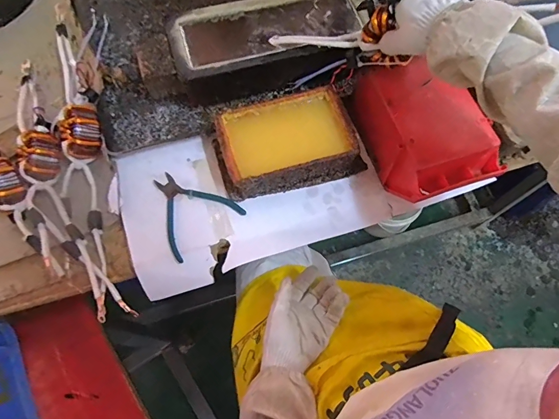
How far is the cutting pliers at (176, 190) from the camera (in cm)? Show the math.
Edges: (176, 261), (245, 209)
Real size across the line of sight ~ 13.7 cm
Size in the image = sqrt((245 - 176)**2 + (261 - 209)**2) = 86 px
Focal length ~ 370 px
Distance from the camera = focal length * real size / size in the image = 370 * 13.7 / 86 = 58.9 cm
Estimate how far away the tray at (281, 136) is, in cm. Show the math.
Edges: (222, 163), (355, 129)
Real size across the line of sight ~ 22.3 cm
Size in the image = sqrt((355 - 222)**2 + (163 - 129)**2) = 137 px
Distance from the camera = focal length * real size / size in the image = 370 * 22.3 / 137 = 60.2 cm
